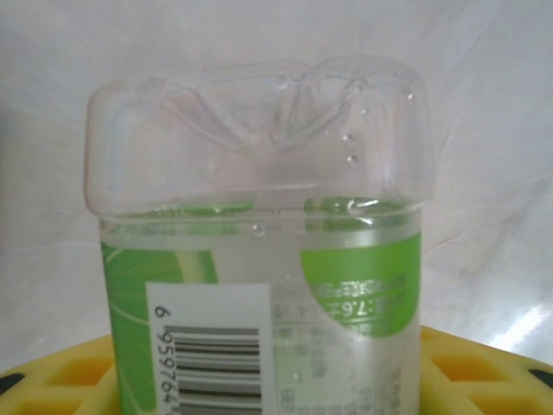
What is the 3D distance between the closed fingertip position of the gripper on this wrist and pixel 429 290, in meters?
0.090

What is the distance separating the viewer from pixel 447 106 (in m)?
0.148

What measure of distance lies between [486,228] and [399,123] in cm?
6.0

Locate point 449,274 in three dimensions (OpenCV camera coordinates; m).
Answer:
(0.079, 0.029, 0.149)

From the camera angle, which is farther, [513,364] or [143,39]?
[143,39]

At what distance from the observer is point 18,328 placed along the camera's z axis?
0.556ft

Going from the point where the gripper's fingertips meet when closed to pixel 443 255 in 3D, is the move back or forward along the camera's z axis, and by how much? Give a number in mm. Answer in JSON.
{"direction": "forward", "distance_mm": 57}

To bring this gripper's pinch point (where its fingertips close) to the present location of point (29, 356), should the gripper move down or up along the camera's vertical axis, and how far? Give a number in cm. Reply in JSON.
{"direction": "down", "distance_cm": 3.9}

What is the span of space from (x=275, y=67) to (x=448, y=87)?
77 mm

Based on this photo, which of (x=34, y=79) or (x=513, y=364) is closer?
(x=513, y=364)

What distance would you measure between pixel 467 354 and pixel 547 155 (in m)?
0.120

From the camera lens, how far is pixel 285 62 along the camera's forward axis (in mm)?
153

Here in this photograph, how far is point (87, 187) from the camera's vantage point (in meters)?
0.164

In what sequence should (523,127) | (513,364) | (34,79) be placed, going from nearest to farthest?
(513,364)
(523,127)
(34,79)

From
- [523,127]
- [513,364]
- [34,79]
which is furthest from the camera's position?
[34,79]

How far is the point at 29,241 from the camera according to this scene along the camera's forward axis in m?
0.168

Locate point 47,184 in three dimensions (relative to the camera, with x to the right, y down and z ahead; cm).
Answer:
(-11.1, -1.2, 16.6)

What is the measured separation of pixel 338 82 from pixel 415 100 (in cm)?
3.5

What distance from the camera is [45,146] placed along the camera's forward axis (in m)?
0.165

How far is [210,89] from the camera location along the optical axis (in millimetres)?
158

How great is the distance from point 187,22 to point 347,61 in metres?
0.077

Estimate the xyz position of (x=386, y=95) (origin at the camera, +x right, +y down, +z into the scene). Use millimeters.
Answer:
(51, -51, 151)

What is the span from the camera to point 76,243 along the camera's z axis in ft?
0.542

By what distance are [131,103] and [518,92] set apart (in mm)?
175

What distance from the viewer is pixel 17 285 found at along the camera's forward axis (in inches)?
6.65

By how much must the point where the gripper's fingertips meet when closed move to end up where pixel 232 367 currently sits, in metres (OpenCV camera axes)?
(-0.007, -0.011, -0.041)
